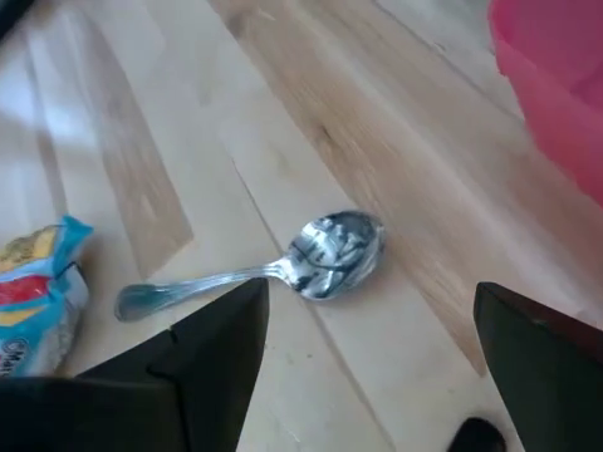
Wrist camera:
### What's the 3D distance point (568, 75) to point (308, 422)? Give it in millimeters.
Estimated: 179 mm.

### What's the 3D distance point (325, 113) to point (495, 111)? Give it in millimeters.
Estimated: 87 mm.

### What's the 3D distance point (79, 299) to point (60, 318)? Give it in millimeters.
Estimated: 29 mm.

